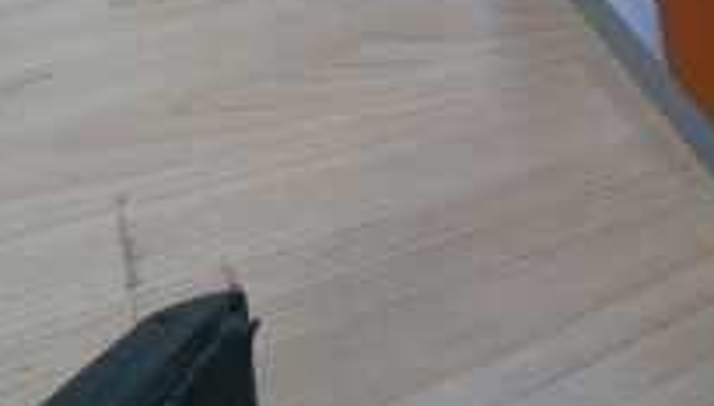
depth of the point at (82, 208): 19.8 cm.
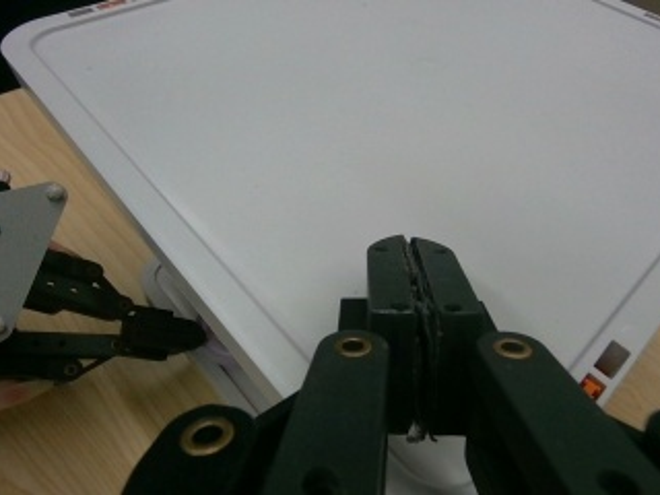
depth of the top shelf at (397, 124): 15.5 cm.
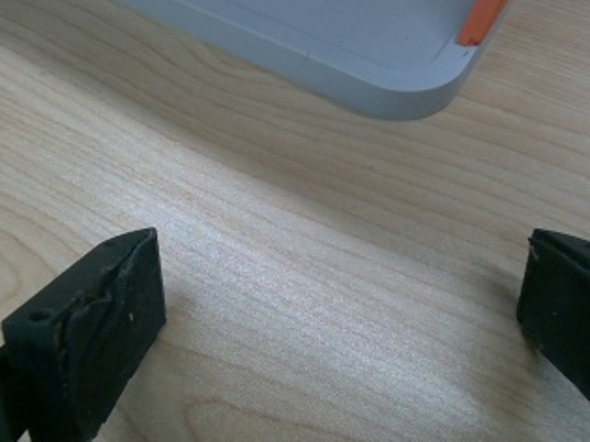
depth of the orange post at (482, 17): 11.8 cm.
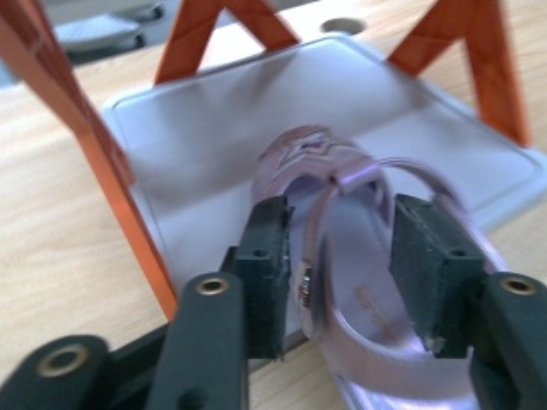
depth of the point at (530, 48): 34.0 cm.
